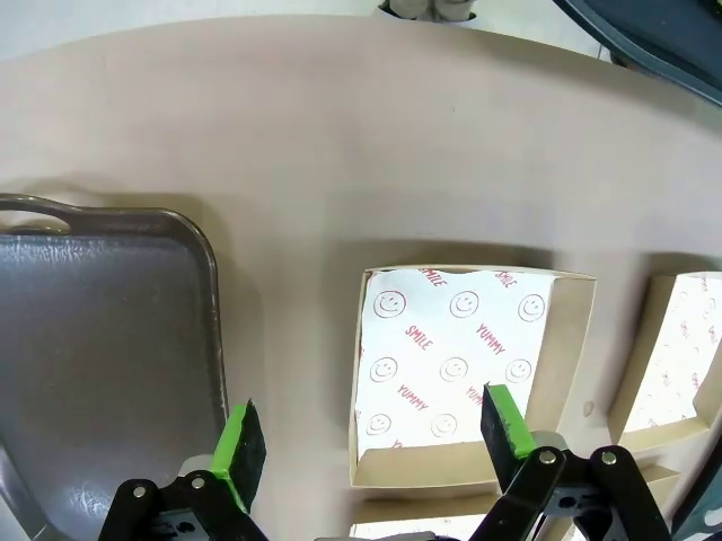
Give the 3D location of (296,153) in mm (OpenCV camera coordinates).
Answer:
(-33, -64, 206)

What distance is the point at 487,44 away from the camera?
19.2 centimetres

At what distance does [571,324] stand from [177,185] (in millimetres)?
250

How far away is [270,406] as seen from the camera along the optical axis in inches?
9.78

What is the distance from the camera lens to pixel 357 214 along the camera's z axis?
217 mm

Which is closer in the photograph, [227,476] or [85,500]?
[227,476]

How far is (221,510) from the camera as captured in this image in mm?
80

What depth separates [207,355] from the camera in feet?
0.761

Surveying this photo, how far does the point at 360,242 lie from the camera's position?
0.725 feet

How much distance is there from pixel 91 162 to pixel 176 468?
219mm

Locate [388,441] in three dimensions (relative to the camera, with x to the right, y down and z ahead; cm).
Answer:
(1.9, 11.2, 26.1)

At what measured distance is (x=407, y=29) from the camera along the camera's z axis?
0.189 meters

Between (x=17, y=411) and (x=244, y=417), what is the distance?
29.2 cm

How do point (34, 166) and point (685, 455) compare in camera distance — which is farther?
point (685, 455)

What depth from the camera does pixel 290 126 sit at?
0.202m

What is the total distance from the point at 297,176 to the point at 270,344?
0.099 meters

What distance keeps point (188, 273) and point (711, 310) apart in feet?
1.283

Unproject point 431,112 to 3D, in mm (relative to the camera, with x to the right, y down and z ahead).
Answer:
(38, -87, 203)

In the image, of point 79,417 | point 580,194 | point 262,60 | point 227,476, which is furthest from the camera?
point 79,417

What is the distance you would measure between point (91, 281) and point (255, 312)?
10.8 centimetres

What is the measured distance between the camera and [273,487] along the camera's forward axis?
27.0 cm

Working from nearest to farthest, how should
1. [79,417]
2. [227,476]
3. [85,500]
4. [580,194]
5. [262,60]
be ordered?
[227,476] → [262,60] → [580,194] → [79,417] → [85,500]
